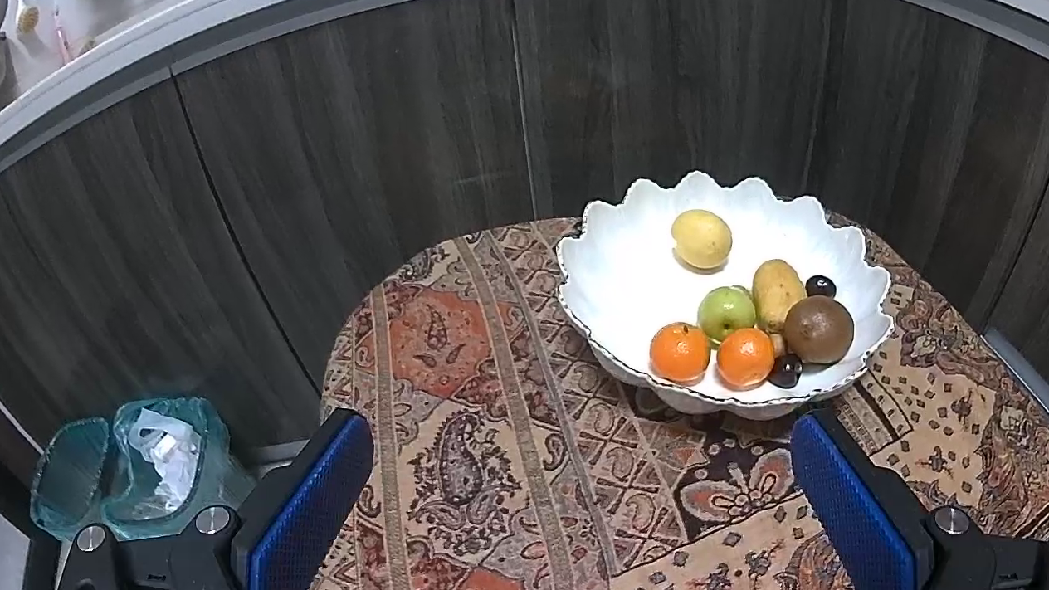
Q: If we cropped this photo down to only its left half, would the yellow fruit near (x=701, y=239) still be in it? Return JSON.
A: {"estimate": "no"}
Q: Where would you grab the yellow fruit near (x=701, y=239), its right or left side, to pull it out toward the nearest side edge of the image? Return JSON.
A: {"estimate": "right"}
